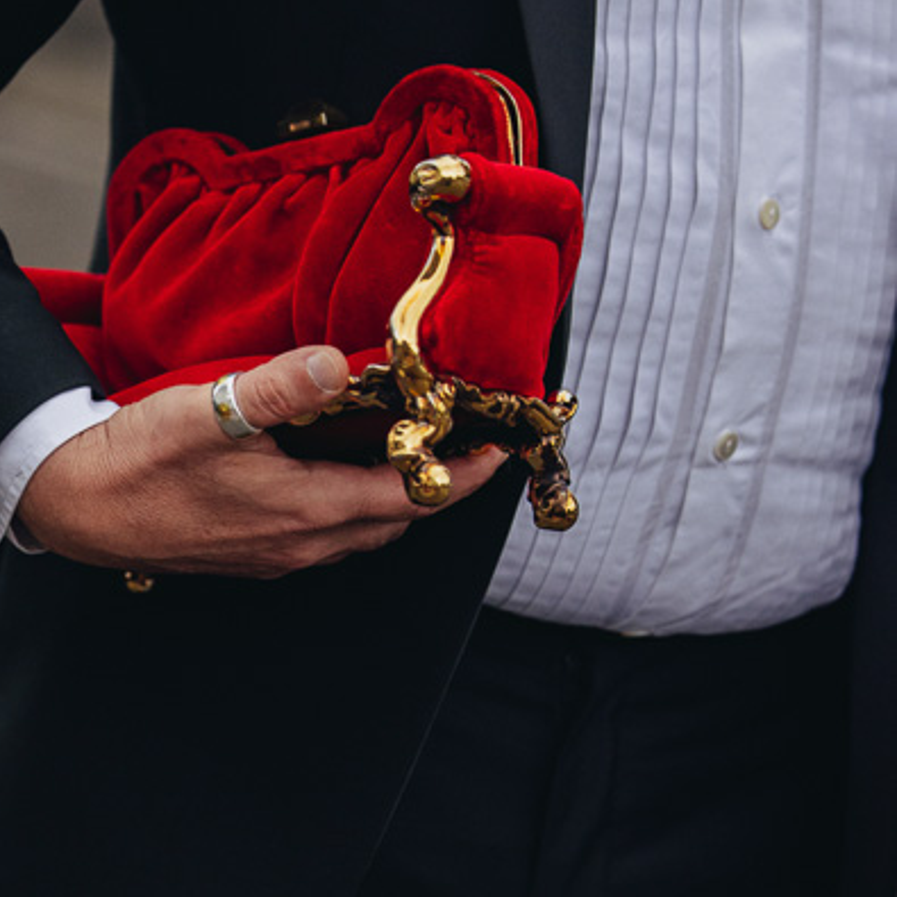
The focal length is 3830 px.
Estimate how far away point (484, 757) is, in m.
1.47
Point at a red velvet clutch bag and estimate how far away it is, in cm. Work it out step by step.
Pixel: (353, 275)
Opposite edges: (30, 271), (562, 303)
Apparent size = √((562 - 30)² + (303 - 271)²) = 533 px
Real size ≈ 18.1 cm
Depth = focal length × real size / apparent size = 3830 × 18.1 / 533 = 130.1 cm
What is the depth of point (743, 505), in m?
1.45
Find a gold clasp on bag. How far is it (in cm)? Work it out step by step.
Pixel: (453, 393)
Opposite edges: (412, 171), (539, 525)
Apparent size = √((539 - 412)² + (525 - 171)²) = 376 px
Real size ≈ 12.4 cm
Depth = focal length × real size / apparent size = 3830 × 12.4 / 376 = 126.3 cm
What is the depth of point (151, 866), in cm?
145.1
